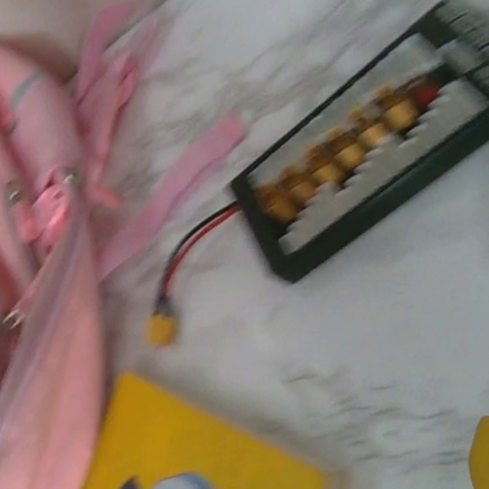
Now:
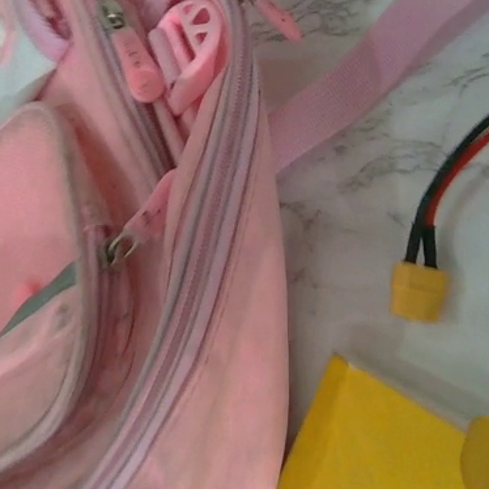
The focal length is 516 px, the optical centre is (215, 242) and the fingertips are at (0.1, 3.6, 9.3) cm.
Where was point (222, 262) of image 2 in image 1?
[55, 318]
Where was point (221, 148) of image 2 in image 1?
[59, 264]
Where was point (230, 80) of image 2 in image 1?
[67, 229]
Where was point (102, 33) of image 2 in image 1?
[8, 204]
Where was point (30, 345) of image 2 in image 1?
out of view
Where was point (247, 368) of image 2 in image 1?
[73, 378]
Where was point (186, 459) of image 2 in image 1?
[32, 424]
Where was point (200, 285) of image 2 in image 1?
[42, 330]
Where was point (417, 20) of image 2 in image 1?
[169, 193]
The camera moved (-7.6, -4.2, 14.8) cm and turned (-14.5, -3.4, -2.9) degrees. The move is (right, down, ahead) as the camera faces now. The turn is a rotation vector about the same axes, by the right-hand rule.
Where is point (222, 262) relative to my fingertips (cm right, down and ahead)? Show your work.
Match in image 1: (55, 318)
Lens distortion: small
Without the rotation = (55, 318) rotated by (14.5, 3.4, 2.9) degrees = (88, 179)
Disparity in x = 88 - 222 = -134 px
Pixels from centre = 88 - 215 = -127 px
Depth = (focal length * move right - pixels from centre * move ahead) / disparity = (516 * (-7.6) - (-127) * 14.8) / (-134) = (-3921.6 - (-1879.6)) / (-134) = -2042 / (-134) = 15.2 cm
Right of the camera = (x - centre x) * depth / focal length = (222 - 215) * 15.2 / 516 = 0.2 cm
Down from the camera = (y - centre y) * depth / focal length = (262 - 242) * 15.2 / 516 = 0.6 cm
From the fingertips = (right, down, depth) - fingertips = (0.2, 0.6, 15.2) - (0.1, 3.6, 9.3) = (0.1, -3.0, 5.9) cm
Between the fingers? no
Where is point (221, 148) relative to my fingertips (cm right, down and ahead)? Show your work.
Match in image 1: (59, 264)
Lens distortion: small
Without the rotation = (59, 264) rotated by (14.5, 3.4, 2.9) degrees = (91, 125)
Disparity in x = 91 - 221 = -130 px
Pixels from centre = 91 - 215 = -124 px
Depth = (focal length * move right - pixels from centre * move ahead) / disparity = (516 * (-7.6) - (-124) * 14.8) / (-130) = (-3921.6 - (-1835.2)) / (-130) = -2086.4 / (-130) = 16.0 cm
Right of the camera = (x - centre x) * depth / focal length = (221 - 215) * 16.0 / 516 = 0.2 cm
Down from the camera = (y - centre y) * depth / focal length = (148 - 242) * 16.0 / 516 = -2.9 cm
From the fingertips = (right, down, depth) - fingertips = (0.2, -2.9, 16.0) - (0.1, 3.6, 9.3) = (0.1, -6.5, 6.7) cm
Between the fingers? no
